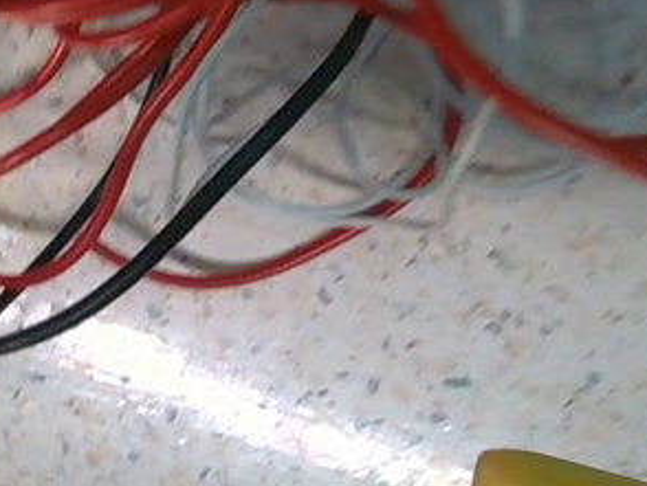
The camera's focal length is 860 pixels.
> Say the depth of the surface at column 234, row 240.
A) 190 mm B) 318 mm
A
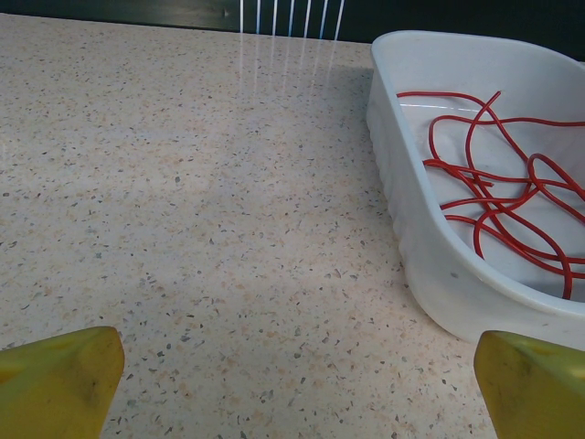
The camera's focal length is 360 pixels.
> Say the depth of the surface at column 219, row 158.
A) 56 mm B) 153 mm C) 92 mm D) 253 mm
D
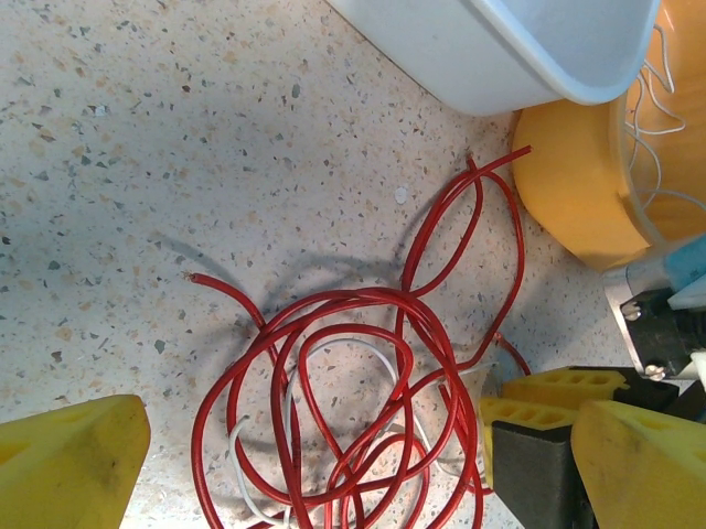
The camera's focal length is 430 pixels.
> Say the depth of the surface at column 622, row 485.
A) 77 mm B) 112 mm
A
